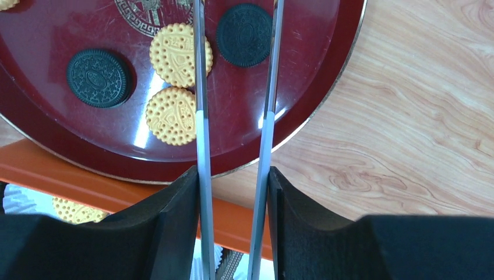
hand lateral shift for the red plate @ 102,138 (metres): 0.120 left
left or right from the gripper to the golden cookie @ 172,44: left
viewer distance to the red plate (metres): 0.220
